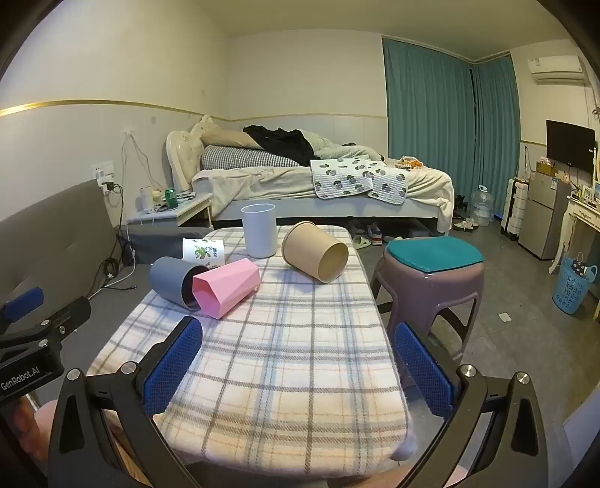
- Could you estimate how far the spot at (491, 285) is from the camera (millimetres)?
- ~1122 millimetres
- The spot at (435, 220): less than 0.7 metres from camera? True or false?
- false
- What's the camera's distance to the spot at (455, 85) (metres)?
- ~2.174 metres
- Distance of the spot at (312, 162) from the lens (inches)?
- ~60.6 inches
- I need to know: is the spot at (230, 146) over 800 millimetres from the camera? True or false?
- true
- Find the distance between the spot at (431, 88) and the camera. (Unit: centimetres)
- ~227.0 centimetres
